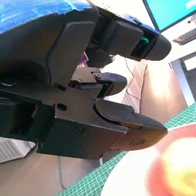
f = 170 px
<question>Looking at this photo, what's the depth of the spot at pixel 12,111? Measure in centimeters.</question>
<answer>5.7</answer>
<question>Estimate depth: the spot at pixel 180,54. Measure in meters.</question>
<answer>0.878</answer>
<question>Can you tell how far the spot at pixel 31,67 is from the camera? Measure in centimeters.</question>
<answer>6.2</answer>
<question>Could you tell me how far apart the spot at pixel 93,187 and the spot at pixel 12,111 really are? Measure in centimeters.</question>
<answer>33.8</answer>
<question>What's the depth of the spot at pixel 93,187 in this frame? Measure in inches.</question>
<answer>13.5</answer>
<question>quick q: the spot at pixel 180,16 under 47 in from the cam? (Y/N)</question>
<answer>Y</answer>
